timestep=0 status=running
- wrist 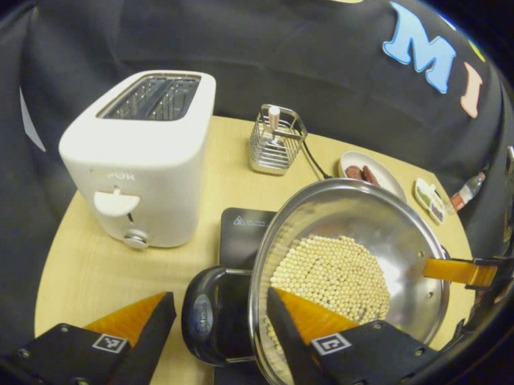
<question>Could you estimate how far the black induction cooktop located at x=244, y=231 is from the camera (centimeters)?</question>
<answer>24.1</answer>
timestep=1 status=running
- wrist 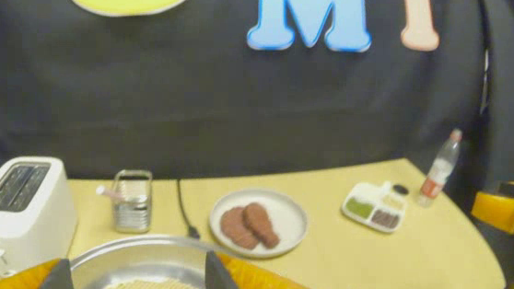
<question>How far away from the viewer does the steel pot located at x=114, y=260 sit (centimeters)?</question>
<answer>35.7</answer>
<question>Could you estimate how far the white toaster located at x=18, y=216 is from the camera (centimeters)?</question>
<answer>30.8</answer>
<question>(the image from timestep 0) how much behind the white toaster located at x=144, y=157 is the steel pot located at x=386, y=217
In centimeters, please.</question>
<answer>12.2</answer>
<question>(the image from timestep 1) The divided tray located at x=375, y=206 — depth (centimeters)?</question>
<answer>66.2</answer>
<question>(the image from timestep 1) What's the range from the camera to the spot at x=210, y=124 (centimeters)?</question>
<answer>70.4</answer>
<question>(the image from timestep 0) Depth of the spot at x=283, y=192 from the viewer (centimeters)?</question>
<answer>36.6</answer>
